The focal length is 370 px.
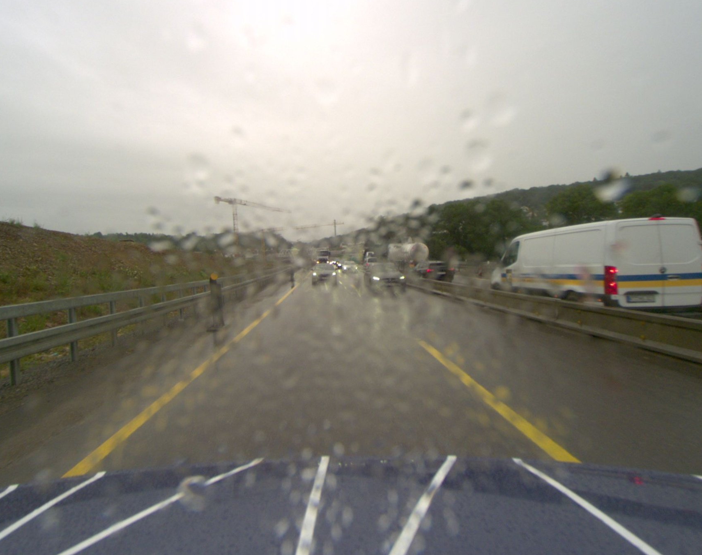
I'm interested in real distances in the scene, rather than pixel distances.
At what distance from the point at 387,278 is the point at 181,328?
1211cm

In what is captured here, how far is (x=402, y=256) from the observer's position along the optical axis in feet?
149

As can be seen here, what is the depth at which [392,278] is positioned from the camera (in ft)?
67.4

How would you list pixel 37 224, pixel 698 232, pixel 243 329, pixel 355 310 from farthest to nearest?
pixel 37 224 > pixel 355 310 > pixel 243 329 > pixel 698 232

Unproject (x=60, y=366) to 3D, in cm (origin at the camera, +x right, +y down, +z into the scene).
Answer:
(-563, 171, 688)

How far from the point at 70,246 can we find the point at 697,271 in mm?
24362

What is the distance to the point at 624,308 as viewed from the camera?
743 cm

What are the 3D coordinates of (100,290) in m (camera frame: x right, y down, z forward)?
(-11.15, 0.56, 15.84)

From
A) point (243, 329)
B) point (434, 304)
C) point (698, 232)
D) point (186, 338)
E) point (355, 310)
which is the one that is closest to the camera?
point (698, 232)

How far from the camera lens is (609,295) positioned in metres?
7.77

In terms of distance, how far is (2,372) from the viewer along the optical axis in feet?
14.9

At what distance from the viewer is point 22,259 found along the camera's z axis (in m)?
14.3

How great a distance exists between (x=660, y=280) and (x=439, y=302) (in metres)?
8.24

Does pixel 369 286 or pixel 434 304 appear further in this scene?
pixel 369 286

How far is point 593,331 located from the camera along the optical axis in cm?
762

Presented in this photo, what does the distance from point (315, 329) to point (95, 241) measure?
794 inches

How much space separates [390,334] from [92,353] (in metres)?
6.81

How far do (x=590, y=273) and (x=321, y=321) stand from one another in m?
6.60

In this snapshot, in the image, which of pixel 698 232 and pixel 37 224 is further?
pixel 37 224

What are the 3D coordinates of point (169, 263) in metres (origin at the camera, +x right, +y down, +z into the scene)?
(-14.49, -1.12, 28.64)

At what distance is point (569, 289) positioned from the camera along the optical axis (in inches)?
352

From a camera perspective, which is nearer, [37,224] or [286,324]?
[286,324]

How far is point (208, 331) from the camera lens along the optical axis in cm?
949
